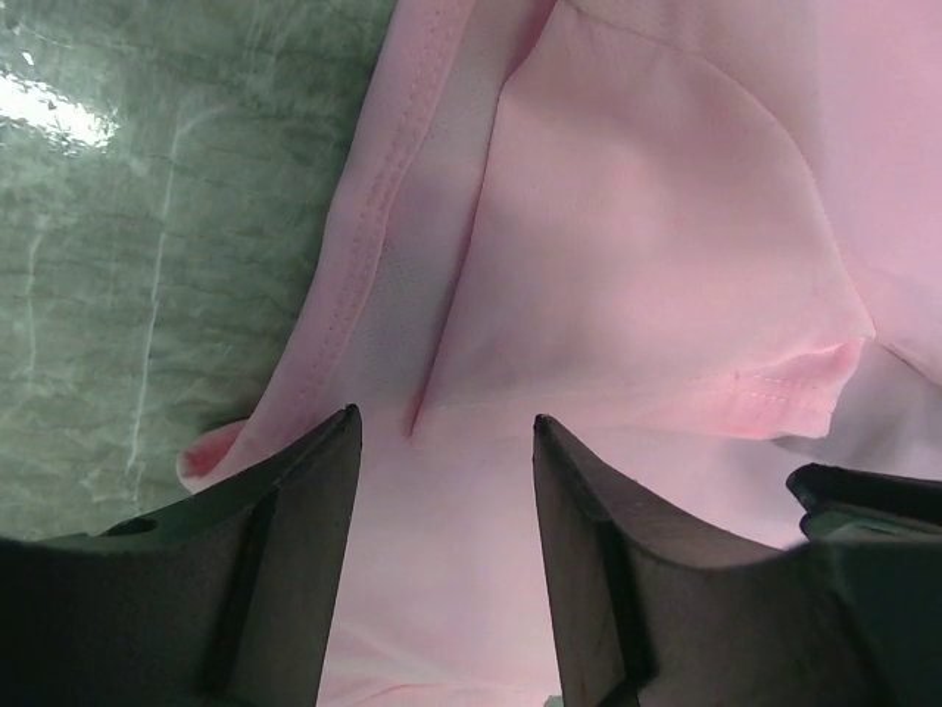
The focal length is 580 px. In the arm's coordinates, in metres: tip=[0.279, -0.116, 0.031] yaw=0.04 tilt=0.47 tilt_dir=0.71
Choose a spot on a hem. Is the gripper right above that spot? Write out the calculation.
Hem: at (362, 252)
Where the gripper would land: (423, 383)
Offset right in the image: about -0.013 m
Offset up in the image: about 0.043 m
Image right, in the arm's axes = (cos(yaw), sin(yaw)) = (cos(0.04), sin(0.04)) = (0.999, 0.040)
Image up, in the arm's axes = (-sin(yaw), cos(yaw)) = (-0.040, 0.999)
Move = offset right * image right + offset up * image up = -0.013 * (0.999, 0.040) + 0.043 * (-0.040, 0.999) = (-0.015, 0.042) m
Target = tip + move = (0.279, -0.116) + (-0.015, 0.042) = (0.264, -0.074) m
Length of the move = sqrt((-0.015)^2 + 0.042^2) = 0.045 m
Lined up (within 0.02 m)? 0.045 >= 0.02, so no
